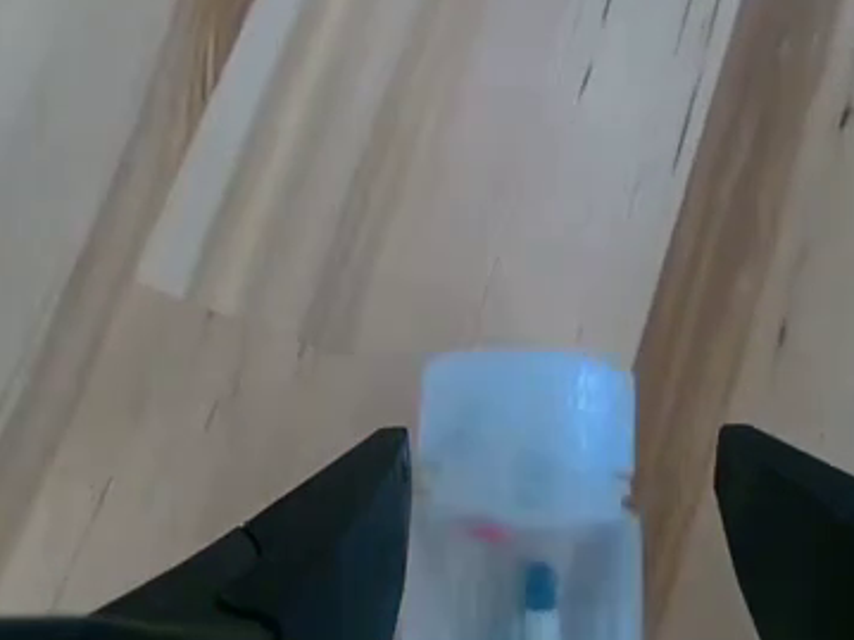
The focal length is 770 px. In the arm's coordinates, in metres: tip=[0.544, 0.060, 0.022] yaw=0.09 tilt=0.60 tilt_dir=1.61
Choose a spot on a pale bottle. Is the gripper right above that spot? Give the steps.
Pale bottle: at (524, 519)
Where the gripper would land: (577, 455)
Gap right in the image: about -0.008 m
Gap up in the image: about -0.008 m
Image right, in the arm's axes = (cos(yaw), sin(yaw)) = (cos(0.09), sin(0.09)) = (0.996, 0.090)
Image up, in the arm's axes = (-sin(yaw), cos(yaw)) = (-0.090, 0.996)
Move = gap right * image right + gap up * image up = -0.008 * (0.996, 0.090) + (-0.008) * (-0.090, 0.996) = (-0.007, -0.009) m
Target = tip + move = (0.544, 0.060) + (-0.007, -0.009) = (0.537, 0.051) m
Distance to move = sqrt((-0.007)^2 + (-0.009)^2) = 0.011 m
Lined up (within 0.02 m)? 0.011 < 0.02, so yes
